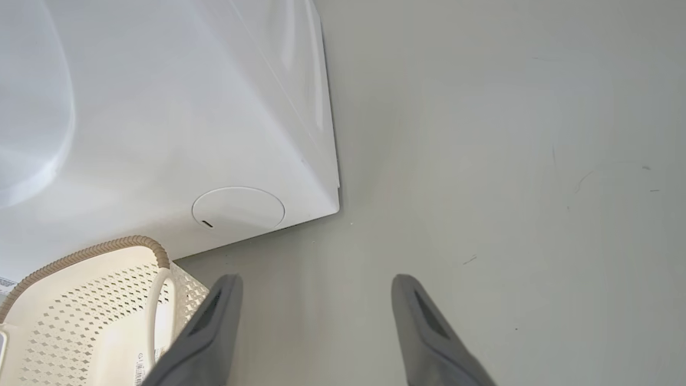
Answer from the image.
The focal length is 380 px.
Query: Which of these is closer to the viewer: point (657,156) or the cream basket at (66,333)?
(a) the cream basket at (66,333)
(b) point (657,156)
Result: b
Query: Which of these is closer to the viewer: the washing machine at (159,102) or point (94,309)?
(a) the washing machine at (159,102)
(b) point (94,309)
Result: a
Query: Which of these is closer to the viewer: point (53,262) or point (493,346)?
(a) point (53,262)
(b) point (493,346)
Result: b
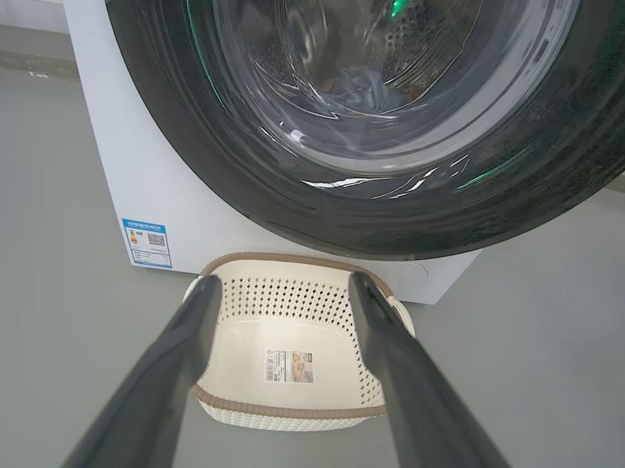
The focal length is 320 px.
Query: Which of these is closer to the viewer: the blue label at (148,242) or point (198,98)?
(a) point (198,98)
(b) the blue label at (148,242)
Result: a
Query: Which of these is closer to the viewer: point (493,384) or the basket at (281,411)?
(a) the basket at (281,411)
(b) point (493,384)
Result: a
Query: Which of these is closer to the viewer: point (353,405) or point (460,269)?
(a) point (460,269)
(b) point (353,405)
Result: b
